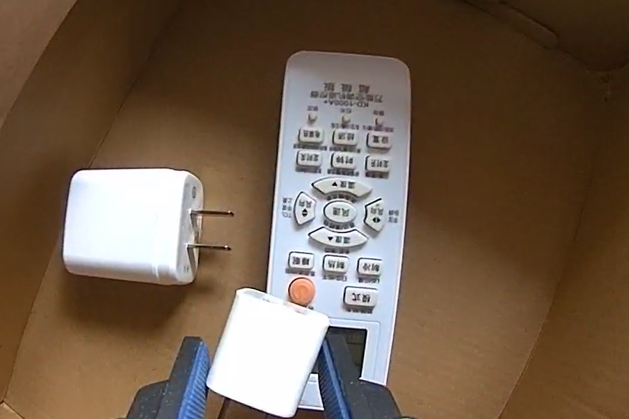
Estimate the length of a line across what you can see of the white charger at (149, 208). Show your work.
Actual size ~ 4.1 cm
Opposite edges: (142, 281), (153, 168)
Apparent size = sqrt((153 - 142)**2 + (281 - 168)**2) = 114 px
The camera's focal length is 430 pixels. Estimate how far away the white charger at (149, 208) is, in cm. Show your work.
Depth = focal length * actual size / apparent size = 430 * 4.1 / 114 = 15.5 cm
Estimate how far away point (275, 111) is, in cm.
17.0
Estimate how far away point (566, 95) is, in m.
0.152
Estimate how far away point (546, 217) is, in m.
0.152
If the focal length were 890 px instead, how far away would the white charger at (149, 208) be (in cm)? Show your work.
Depth = focal length * actual size / apparent size = 890 * 4.1 / 114 = 32.0 cm
